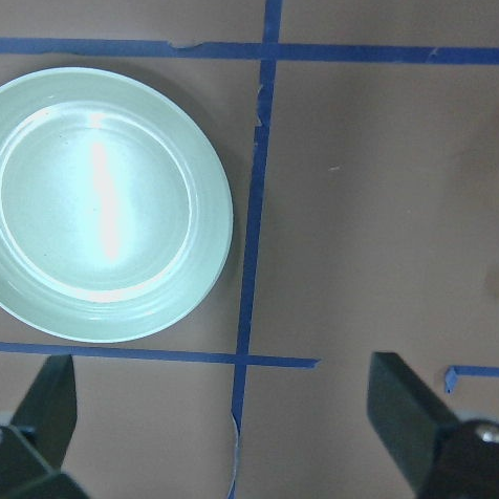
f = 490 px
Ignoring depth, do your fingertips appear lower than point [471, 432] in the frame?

no

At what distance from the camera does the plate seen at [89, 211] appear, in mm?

350 mm

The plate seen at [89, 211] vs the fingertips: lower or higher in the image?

higher

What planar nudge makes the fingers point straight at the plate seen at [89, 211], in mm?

left by 84 mm and up by 23 mm

